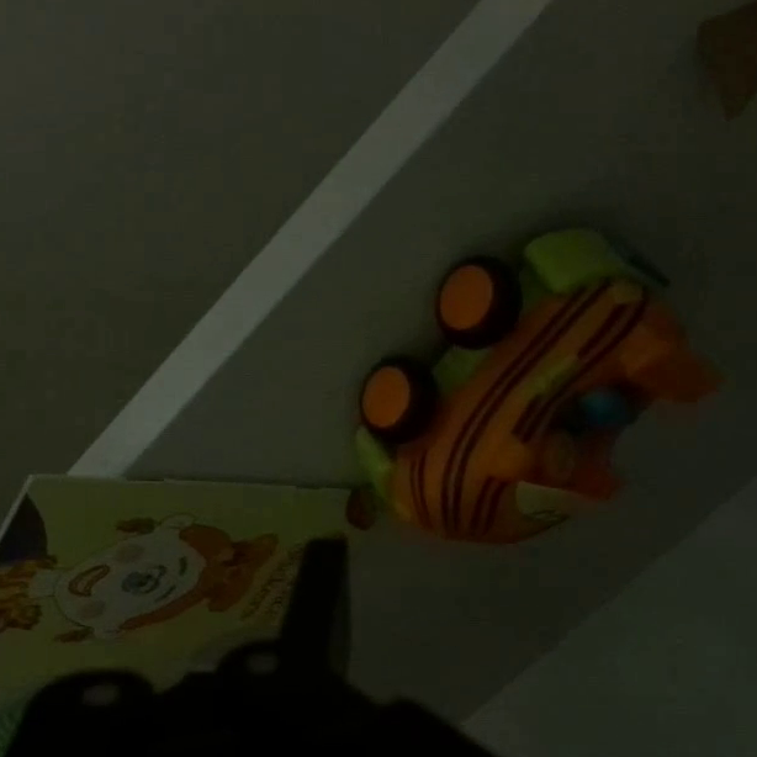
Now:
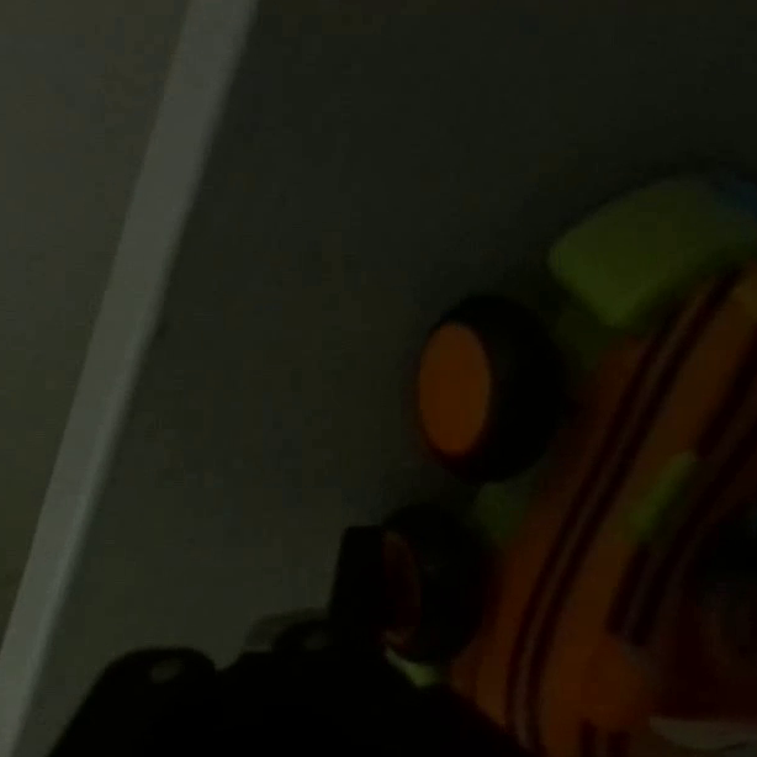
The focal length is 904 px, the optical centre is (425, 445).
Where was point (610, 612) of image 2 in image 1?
[510, 428]
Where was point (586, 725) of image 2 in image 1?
[481, 485]
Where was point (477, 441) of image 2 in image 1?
[469, 334]
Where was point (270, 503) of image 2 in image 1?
[338, 345]
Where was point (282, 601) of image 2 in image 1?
[312, 405]
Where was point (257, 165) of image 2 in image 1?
[421, 178]
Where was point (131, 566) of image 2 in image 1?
[260, 359]
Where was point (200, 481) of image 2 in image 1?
[316, 321]
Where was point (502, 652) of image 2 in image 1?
[445, 446]
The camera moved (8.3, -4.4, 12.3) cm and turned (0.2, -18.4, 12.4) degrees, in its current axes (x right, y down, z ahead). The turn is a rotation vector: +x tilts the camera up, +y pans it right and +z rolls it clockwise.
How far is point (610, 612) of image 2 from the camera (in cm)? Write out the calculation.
Same point in image 1: (510, 428)
Lens distortion: small
With the camera's turn undone = (510, 428) rotated by (-0.2, 18.4, -12.4) degrees = (815, 377)
Parallax in y = 377 - 612 = -235 px
Pixels from centre = 377 - 445 = -68 px
Depth = (focal length × move down - pixels from centre × move ahead) / parallax = (904 × (-4.4) - (-68) × 12.3) / (-235) = (-3977.6 - (-836.4)) / (-235) = -3141.2 / (-235) = 13.4 cm
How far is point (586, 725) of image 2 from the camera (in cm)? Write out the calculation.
Same point in image 1: (481, 485)
Lens distortion: small
With the camera's turn undone = (481, 485) rotated by (-0.2, 18.4, -12.4) degrees = (795, 444)
Parallax in y = 444 - 725 = -281 px
Pixels from centre = 444 - 445 = -1 px
Depth = (focal length × move down - pixels from centre × move ahead) / parallax = (904 × (-4.4) - (-1) × 12.3) / (-281) = (-3977.6 - (-12.3)) / (-281) = -3965.3 / (-281) = 14.1 cm
